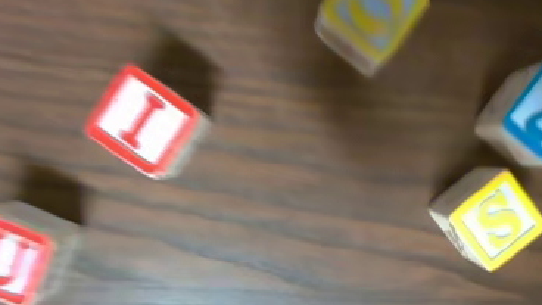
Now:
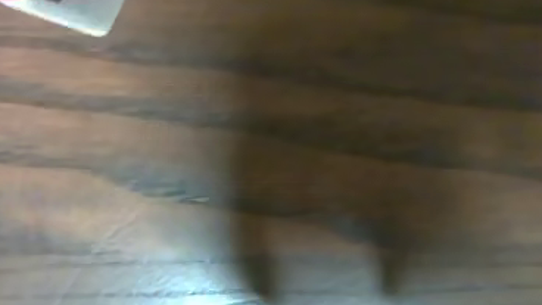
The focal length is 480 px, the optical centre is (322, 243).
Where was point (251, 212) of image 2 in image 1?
[239, 264]
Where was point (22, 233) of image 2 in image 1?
[115, 269]
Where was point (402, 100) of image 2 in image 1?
[318, 214]
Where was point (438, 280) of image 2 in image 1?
out of view
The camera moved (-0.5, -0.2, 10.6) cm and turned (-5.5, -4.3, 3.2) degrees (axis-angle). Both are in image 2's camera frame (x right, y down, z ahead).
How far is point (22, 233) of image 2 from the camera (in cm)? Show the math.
Match in image 1: (115, 269)
Lens distortion: small
Without the rotation = (115, 269) rotated by (5.5, 4.3, -3.2) degrees = (157, 233)
Parallax in x = 157 - 22 = 135 px
Pixels from centre = 157 - 322 = -165 px
Depth = (focal length * move right - pixels from centre * move ahead) / parallax = (480 * (-0.5) - (-165) * 10.6) / 135 = (-240 - (-1749)) / 135 = 1509 / 135 = 11.2 cm
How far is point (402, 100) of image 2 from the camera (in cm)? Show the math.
Match in image 1: (318, 214)
Lens distortion: small
Without the rotation = (318, 214) rotated by (5.5, 4.3, -3.2) degrees = (351, 166)
Parallax in y = 166 - 100 = 66 px
Pixels from centre = 166 - 243 = -77 px
Depth = (focal length * move down - pixels from centre * move ahead) / parallax = (480 * (-0.2) - (-77) * 10.6) / 66 = (-96 - (-816.2)) / 66 = 720.2 / 66 = 10.9 cm
